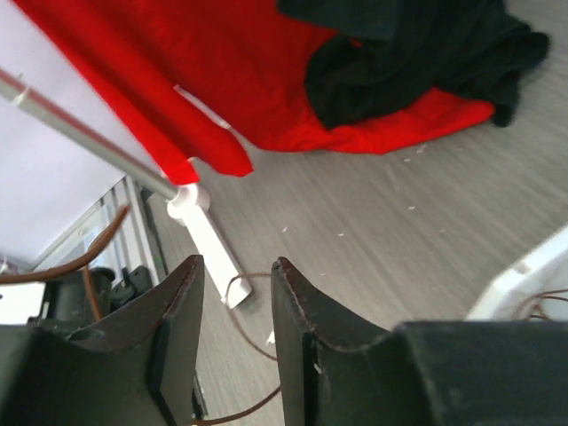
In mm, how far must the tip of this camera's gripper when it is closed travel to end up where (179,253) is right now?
387

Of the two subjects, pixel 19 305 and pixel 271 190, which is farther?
pixel 271 190

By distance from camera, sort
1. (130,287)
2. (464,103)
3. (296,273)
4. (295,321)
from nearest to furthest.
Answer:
(295,321) < (296,273) < (464,103) < (130,287)

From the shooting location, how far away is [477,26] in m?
0.394

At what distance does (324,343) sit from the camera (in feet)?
0.202

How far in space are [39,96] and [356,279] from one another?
35.4 cm

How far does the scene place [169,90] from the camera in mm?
305

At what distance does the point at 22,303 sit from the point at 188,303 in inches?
12.95

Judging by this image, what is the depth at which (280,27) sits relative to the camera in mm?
399

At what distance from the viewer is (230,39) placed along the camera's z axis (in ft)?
1.163

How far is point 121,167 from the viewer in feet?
1.417

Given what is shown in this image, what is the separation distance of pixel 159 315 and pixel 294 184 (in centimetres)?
39.2

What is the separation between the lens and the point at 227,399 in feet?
1.260

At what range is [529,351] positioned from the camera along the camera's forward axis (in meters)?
0.036

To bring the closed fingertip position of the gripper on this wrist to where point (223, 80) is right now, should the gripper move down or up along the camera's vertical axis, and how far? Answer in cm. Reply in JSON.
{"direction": "up", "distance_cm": 14.6}

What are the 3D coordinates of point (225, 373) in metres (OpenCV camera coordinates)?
(-0.062, 0.170, 0.399)

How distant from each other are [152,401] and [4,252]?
0.776 metres

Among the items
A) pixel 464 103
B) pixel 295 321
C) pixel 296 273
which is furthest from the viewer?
pixel 464 103

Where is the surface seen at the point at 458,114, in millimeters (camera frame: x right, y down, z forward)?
(165, -93, 385)

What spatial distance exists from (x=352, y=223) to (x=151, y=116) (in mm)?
224

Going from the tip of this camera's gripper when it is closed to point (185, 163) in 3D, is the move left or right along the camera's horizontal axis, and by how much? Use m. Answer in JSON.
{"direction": "left", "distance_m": 0.069}

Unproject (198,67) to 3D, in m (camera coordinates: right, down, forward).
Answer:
(-0.076, -0.129, 0.335)

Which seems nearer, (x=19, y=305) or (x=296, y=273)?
(x=296, y=273)

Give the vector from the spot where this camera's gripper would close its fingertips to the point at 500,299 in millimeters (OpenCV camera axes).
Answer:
(153, 34, 103)

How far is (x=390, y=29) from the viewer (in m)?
0.225

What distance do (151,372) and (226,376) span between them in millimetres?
363

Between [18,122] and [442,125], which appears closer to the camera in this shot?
[442,125]
